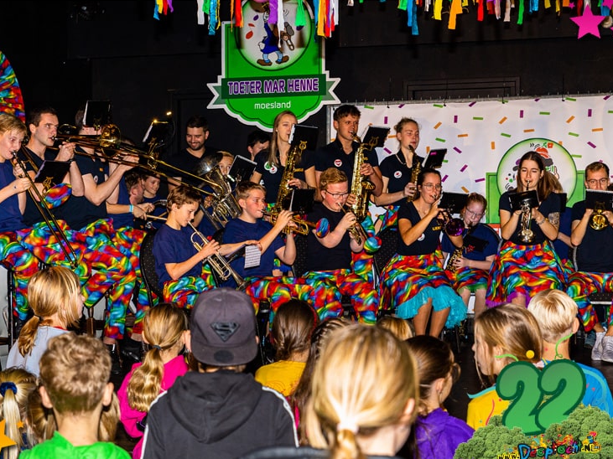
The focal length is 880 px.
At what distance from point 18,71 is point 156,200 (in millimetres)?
1574

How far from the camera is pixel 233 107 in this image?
8.25 m

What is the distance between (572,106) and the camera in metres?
7.18

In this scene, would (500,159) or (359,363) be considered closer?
(359,363)

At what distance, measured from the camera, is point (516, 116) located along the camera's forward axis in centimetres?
727

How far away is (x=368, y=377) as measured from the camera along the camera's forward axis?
5.19 feet

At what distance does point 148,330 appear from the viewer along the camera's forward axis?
3.35 meters

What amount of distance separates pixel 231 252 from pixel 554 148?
3226 millimetres

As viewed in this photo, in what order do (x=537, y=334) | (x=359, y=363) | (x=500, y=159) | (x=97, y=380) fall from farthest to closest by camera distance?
(x=500, y=159), (x=537, y=334), (x=97, y=380), (x=359, y=363)

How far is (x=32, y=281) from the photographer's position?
3.32 m

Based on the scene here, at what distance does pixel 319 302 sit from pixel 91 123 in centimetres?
194

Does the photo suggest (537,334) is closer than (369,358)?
No

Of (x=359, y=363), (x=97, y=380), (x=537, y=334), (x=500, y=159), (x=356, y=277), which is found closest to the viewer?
(x=359, y=363)

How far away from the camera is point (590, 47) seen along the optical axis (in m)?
7.71

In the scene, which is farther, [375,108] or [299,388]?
[375,108]

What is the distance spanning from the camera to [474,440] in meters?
2.36

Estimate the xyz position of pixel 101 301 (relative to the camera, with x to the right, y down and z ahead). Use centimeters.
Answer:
(-156, 54, 664)

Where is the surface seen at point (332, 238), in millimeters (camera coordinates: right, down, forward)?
(163, 55, 5494)

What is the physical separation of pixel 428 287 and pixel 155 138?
6.75 feet

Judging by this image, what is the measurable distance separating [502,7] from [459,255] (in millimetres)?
1755

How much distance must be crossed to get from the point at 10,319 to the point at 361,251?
2.19 metres

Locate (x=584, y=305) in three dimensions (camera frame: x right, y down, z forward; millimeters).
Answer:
(1850, 504, 5837)

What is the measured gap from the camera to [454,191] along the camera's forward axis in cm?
734
